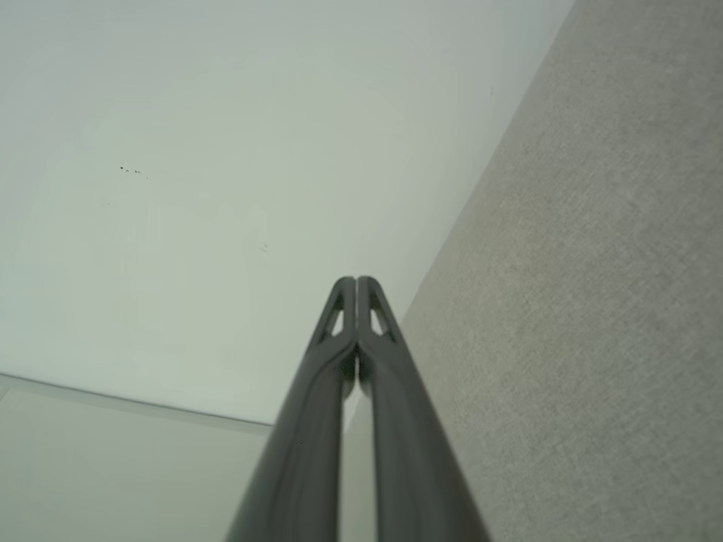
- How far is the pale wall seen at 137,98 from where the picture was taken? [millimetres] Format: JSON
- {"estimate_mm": 518}
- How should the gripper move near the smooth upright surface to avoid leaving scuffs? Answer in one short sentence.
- Move it slowly and keep the fingertips from scraping against the surface.
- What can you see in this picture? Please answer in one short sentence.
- A dark grey two-fingered gripper, a pale smooth panel and a speckled grey surface are in view.
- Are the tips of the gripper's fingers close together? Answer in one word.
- Yes
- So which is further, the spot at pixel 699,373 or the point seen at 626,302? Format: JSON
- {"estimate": "point seen at 626,302"}
